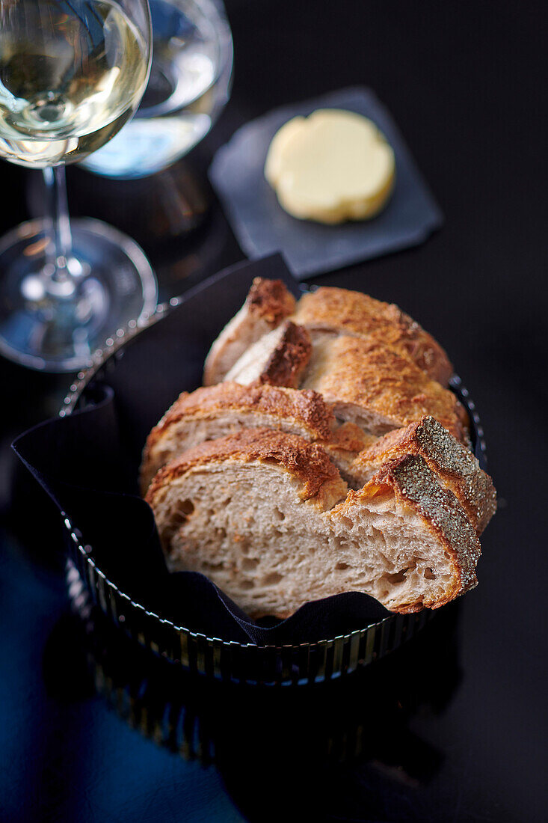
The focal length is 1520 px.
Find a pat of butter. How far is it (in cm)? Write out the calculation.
Location: (330, 166)
Endpoints: (268, 158), (394, 176)
Apparent size = sqrt((394 - 268)**2 + (176 - 158)**2) = 127 px
True size ~ 6.3 cm
Distance from the camera = focal length * true size / apparent size = 1520 * 6.3 / 127 = 75.4 cm
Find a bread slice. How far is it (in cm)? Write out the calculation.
Location: (309, 525)
Endpoints: (146, 498), (477, 554)
Apparent size = sqrt((477 - 146)**2 + (554 - 498)**2) = 336 px
True size ~ 12.5 cm
Distance from the camera = focal length * true size / apparent size = 1520 * 12.5 / 336 = 56.5 cm
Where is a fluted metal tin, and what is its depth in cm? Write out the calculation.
Location: (214, 647)
Endpoints: (59, 413), (352, 669)
Apparent size = sqrt((352 - 59)**2 + (669 - 413)**2) = 389 px
True size ~ 14.3 cm
Distance from the camera = focal length * true size / apparent size = 1520 * 14.3 / 389 = 55.9 cm
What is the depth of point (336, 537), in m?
0.563
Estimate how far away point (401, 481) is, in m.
0.534
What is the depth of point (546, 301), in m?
0.746
